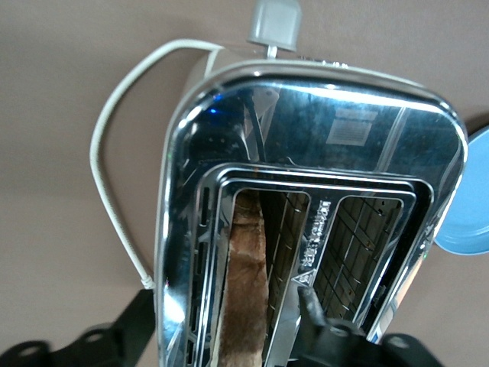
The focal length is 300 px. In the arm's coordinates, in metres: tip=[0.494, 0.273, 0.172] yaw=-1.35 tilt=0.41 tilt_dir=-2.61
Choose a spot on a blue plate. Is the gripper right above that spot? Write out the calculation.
Blue plate: at (464, 231)
Going straight down, the gripper lands at: (228, 298)
Gap right in the image ≈ 0.339 m
Gap up in the image ≈ -0.118 m (measured parallel to the ground, though from here the point appears above the landing spot)
Image right, in the arm's axes = (cos(yaw), sin(yaw)) = (cos(-1.35), sin(-1.35)) = (0.219, -0.976)
Image up, in the arm's axes = (-sin(yaw), cos(yaw)) = (0.976, 0.219)
Move = gap right × image right + gap up × image up = 0.339 × (0.219, -0.976) + (-0.118) × (0.976, 0.219) = (-0.041, -0.357) m
Target = tip + move = (0.494, 0.273) + (-0.041, -0.357) = (0.453, -0.084) m
Distance to move = √((-0.041)² + (-0.357)²) = 0.359 m
Lined up (within 0.02 m)? 0.359 ≥ 0.02, so no
